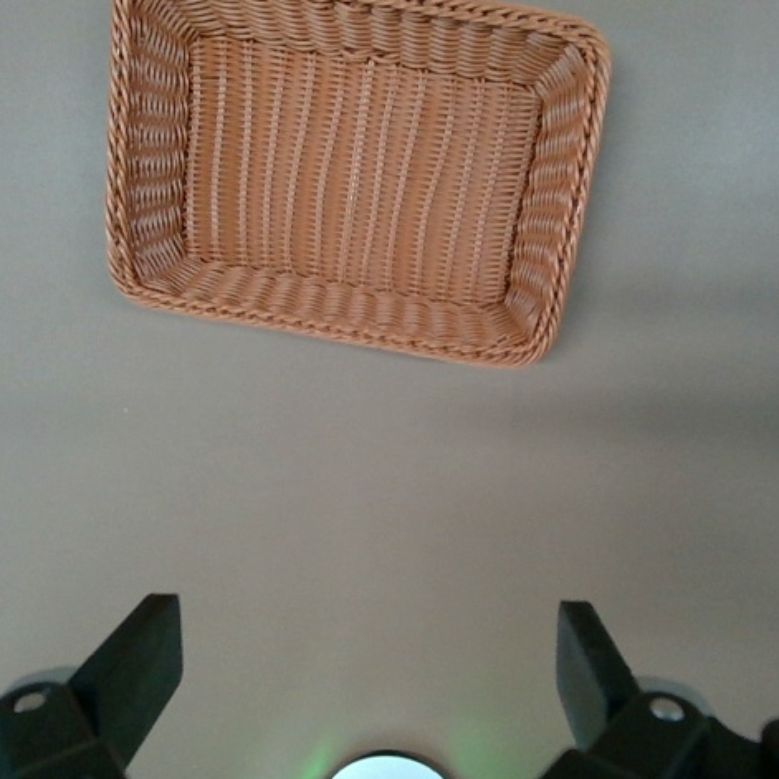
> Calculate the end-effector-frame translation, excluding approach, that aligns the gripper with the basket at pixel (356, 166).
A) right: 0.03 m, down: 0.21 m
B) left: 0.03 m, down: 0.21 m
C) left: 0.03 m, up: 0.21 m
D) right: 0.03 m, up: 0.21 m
C
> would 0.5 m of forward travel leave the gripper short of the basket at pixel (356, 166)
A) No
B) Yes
A
